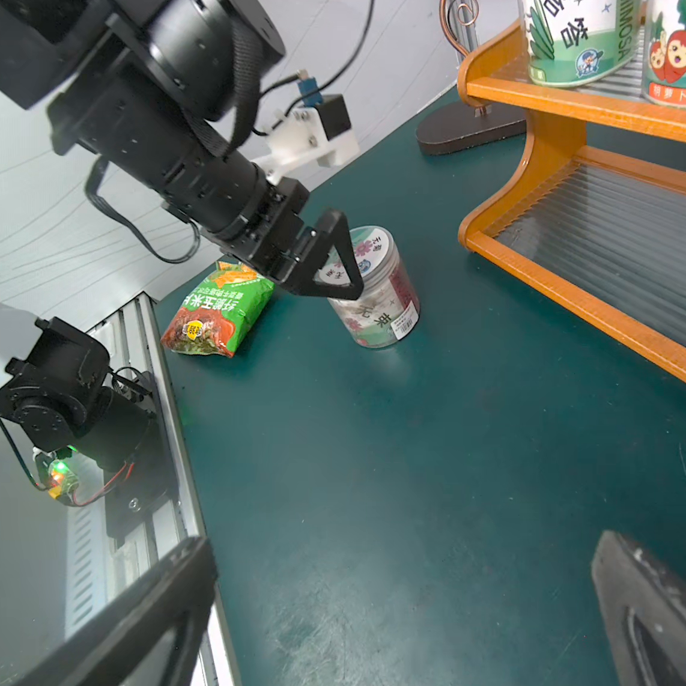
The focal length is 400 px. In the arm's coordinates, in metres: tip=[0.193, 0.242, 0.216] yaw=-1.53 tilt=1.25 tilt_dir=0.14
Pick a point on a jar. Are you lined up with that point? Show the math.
Jar: pixel (379, 319)
Spot straight below the gripper: (507, 679)
Gap right in the picture ≈ -0.074 m
Gap up in the picture ≈ 0.257 m
Picture right, in the arm's axes = (cos(yaw), sin(yaw)) = (cos(-1.53), sin(-1.53)) = (0.041, -0.999)
Picture up, in the arm's axes = (-sin(yaw), cos(yaw)) = (0.999, 0.041)
Move = gap right × picture right + gap up × picture up = -0.074 × (0.041, -0.999) + 0.257 × (0.999, 0.041) = (0.254, 0.084) m
Goal = tip + move = (0.193, 0.242) + (0.254, 0.084) = (0.447, 0.326) m
Length of the move = √(0.254² + 0.084²) = 0.268 m
Lined up (within 0.02 m)? 0.268 ≥ 0.02, so no
